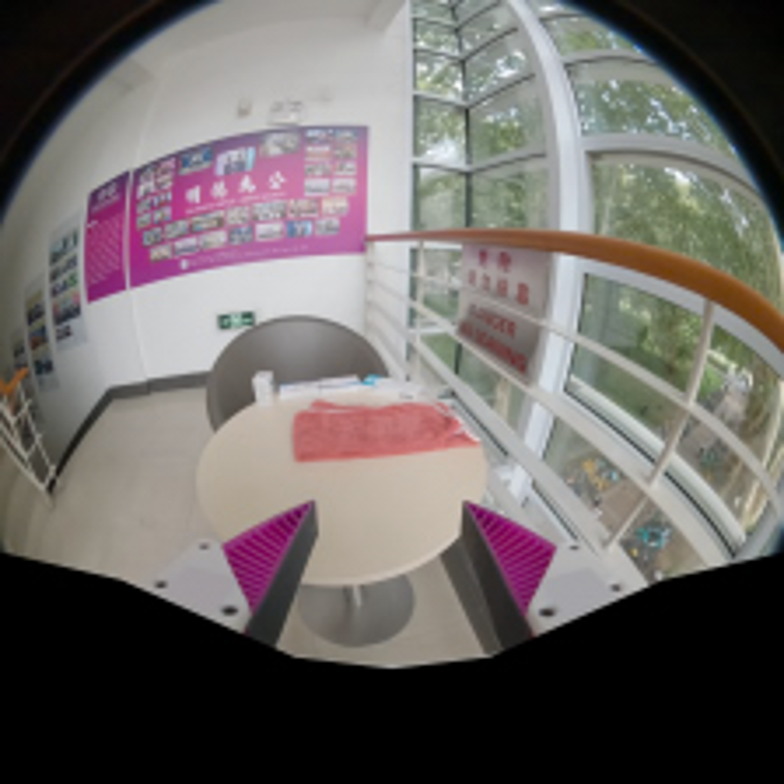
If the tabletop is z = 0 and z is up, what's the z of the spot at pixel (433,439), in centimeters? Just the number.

1.8

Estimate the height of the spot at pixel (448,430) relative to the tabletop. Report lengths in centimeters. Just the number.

2.8

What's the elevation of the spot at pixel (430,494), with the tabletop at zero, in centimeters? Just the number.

0.0

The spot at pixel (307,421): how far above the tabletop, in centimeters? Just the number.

2.3

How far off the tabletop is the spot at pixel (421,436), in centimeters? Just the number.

1.7

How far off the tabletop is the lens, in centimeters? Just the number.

39.8

